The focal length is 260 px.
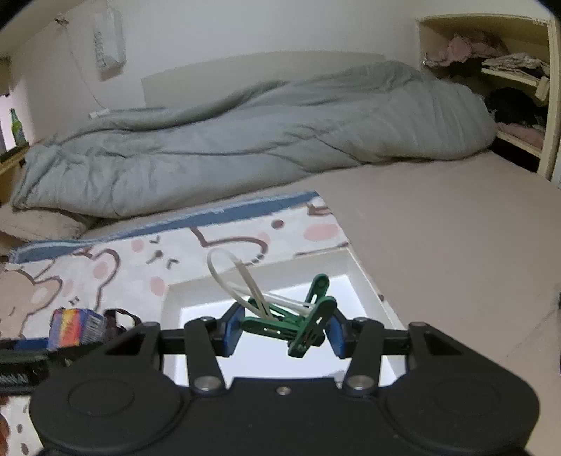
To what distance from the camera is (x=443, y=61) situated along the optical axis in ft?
2.710

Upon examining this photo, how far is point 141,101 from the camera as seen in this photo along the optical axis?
91.5cm

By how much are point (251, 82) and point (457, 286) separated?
105.0cm

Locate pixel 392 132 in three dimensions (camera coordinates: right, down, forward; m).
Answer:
(0.319, -0.331, 0.686)

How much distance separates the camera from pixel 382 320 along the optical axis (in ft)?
0.896

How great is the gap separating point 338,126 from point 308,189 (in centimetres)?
22.1

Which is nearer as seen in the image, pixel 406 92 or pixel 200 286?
pixel 200 286

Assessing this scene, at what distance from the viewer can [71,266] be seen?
45.6 cm

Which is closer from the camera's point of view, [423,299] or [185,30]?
[423,299]

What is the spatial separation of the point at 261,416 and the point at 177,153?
2.441ft

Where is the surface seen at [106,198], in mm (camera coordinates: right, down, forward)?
(-500, -127, 595)

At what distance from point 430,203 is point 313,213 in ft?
0.946

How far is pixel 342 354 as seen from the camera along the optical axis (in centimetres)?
9.3

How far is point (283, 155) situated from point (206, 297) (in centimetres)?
45.1

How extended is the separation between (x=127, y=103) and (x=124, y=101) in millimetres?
21

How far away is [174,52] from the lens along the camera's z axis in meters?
0.819

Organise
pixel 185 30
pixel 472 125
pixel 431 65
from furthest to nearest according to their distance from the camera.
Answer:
pixel 431 65
pixel 185 30
pixel 472 125

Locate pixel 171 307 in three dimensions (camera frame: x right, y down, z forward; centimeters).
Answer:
(-15.9, 9.0, 33.4)

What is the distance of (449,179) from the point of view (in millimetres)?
623

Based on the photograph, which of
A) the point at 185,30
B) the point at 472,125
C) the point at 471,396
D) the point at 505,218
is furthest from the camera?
the point at 185,30

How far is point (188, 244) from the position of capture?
18.76 inches

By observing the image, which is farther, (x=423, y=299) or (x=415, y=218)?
(x=415, y=218)

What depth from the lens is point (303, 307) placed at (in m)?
0.125
